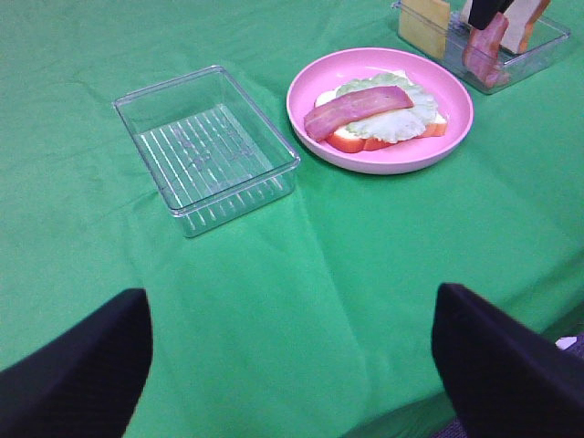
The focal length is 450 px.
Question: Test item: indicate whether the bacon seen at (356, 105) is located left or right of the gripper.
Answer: Right

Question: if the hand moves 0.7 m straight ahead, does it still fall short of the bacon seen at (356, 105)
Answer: No

